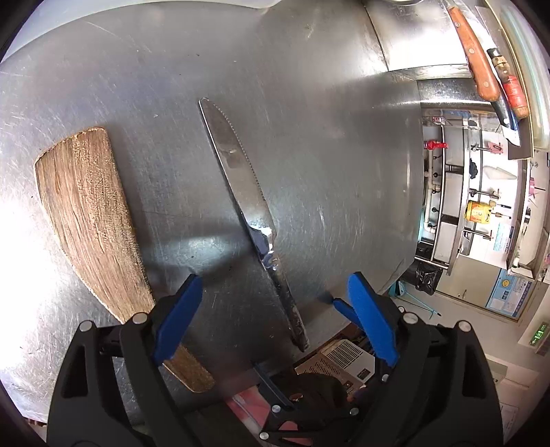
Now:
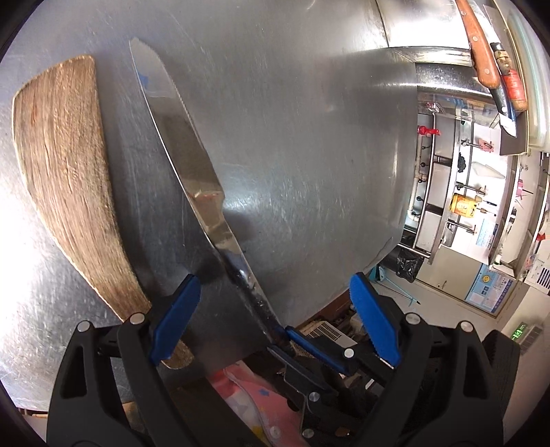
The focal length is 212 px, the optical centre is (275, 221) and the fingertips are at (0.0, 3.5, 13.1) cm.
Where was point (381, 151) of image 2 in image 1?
[391, 167]
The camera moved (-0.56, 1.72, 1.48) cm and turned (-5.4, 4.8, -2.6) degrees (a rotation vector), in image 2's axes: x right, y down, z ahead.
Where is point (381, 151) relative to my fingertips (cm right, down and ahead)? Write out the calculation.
In image 1: (391, 167)
Lens distortion: too large to triangulate
Estimated depth ≈ 21.3 cm
Right of the camera ≈ 12.2 cm
Down from the camera ≈ -8.1 cm
From the fingertips = (right, down, depth) - fingertips = (12.2, -8.1, 21.3) - (0.0, 3.5, 13.1) = (12.2, -11.6, 8.2) cm
If I closed now, would that point be between the fingertips? no
